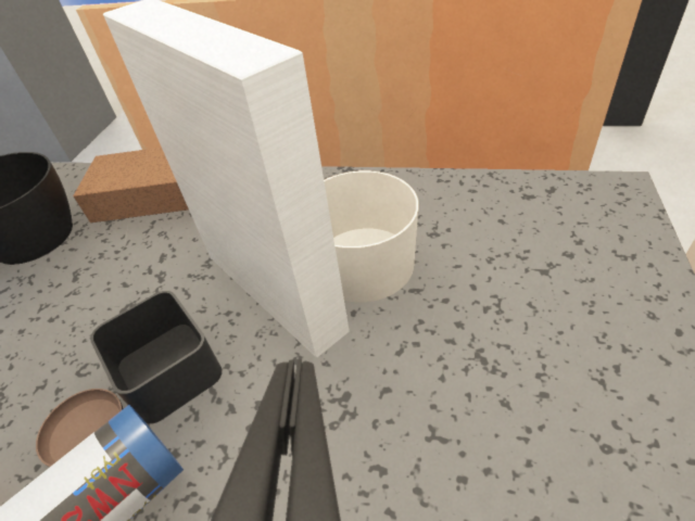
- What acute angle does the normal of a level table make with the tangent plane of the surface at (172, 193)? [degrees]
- 0 deg.
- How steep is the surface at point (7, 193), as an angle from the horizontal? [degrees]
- 78 deg.
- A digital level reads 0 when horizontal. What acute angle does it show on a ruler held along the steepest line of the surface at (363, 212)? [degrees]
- 87 deg.
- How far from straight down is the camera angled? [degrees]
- 45 deg.
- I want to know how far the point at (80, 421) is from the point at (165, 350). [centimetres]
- 7.8 cm.
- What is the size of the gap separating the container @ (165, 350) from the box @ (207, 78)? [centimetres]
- 5.6 cm.
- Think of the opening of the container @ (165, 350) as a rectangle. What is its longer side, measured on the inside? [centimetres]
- 7.3 cm.
